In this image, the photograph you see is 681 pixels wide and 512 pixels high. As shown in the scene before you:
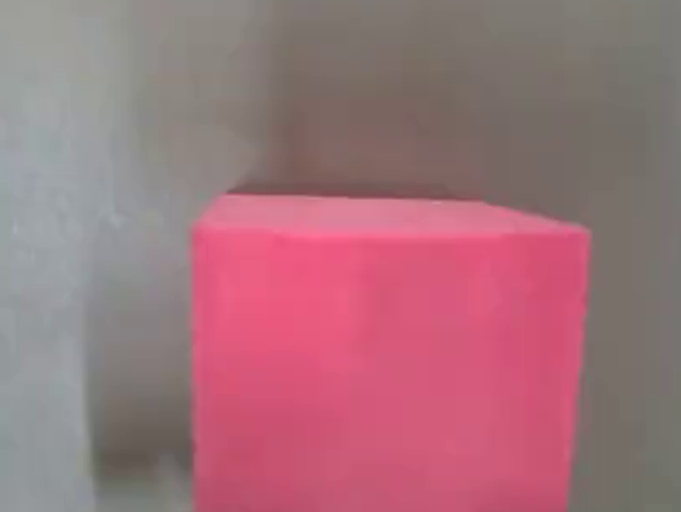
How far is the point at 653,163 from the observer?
159 millimetres

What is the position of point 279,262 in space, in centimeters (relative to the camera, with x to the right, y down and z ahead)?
(-0.8, 0.1, 9.4)

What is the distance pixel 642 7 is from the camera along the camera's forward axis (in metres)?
0.152

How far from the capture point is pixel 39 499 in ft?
0.506

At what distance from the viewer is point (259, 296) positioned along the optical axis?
94mm

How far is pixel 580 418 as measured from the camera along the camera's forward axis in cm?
16.7

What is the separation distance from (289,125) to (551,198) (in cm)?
6.5

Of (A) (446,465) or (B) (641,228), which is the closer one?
(A) (446,465)

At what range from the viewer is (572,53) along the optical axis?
6.00 inches

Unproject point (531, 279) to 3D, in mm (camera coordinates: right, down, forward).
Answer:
(30, 4, 99)

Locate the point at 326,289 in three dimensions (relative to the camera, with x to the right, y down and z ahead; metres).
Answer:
(-0.002, 0.005, 0.095)

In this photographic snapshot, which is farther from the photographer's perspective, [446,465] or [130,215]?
[130,215]

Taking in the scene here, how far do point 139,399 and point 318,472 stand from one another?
0.069m

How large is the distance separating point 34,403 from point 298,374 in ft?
0.273

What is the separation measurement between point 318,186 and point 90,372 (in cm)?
6.6

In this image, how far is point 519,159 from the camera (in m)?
0.155

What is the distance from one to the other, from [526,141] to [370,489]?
9.3 cm

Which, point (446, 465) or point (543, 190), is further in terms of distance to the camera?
point (543, 190)

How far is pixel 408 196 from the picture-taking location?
0.153 meters

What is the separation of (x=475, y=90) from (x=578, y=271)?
0.066 meters

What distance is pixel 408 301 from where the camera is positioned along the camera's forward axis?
97mm
